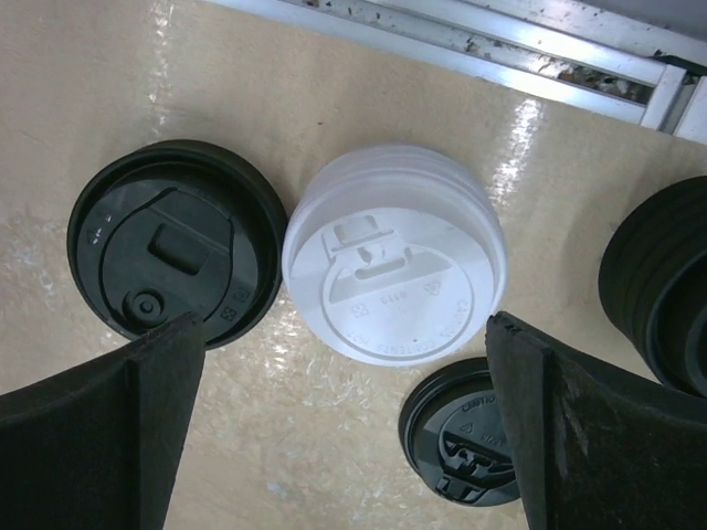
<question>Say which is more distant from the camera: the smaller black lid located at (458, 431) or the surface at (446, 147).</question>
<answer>The smaller black lid located at (458, 431)</answer>
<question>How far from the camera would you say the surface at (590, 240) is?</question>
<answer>~0.23m</answer>
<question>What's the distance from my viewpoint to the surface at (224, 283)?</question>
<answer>~0.19m</answer>
